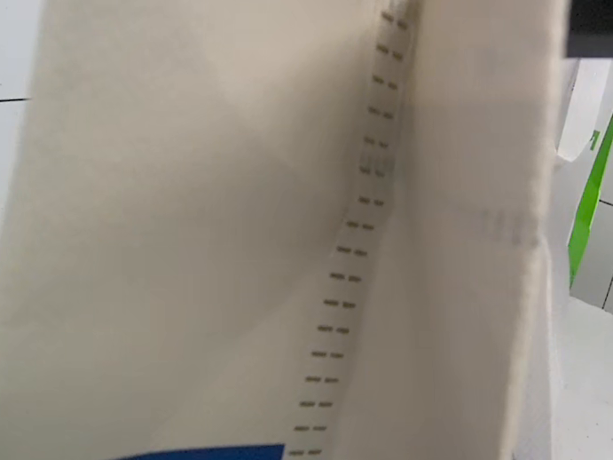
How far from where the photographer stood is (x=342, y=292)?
0.10m

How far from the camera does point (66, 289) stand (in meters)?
0.08

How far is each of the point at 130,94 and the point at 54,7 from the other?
1.0 centimetres

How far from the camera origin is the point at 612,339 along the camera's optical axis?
1.780ft

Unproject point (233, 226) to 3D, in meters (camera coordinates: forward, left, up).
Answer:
(0.089, 0.009, 0.000)

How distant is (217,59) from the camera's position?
0.08 meters

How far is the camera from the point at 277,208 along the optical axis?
0.304ft

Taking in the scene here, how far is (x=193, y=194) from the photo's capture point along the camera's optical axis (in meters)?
0.08

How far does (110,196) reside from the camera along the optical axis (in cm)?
7.8

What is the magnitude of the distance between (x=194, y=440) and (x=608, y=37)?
0.12 m

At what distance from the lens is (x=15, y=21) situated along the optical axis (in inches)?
21.62

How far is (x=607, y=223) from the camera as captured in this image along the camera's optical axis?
639mm

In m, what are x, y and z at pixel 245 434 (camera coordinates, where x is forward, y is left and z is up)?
(0.103, 0.010, -0.033)

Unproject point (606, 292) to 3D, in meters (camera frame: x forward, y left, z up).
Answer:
(0.654, -0.354, -0.068)
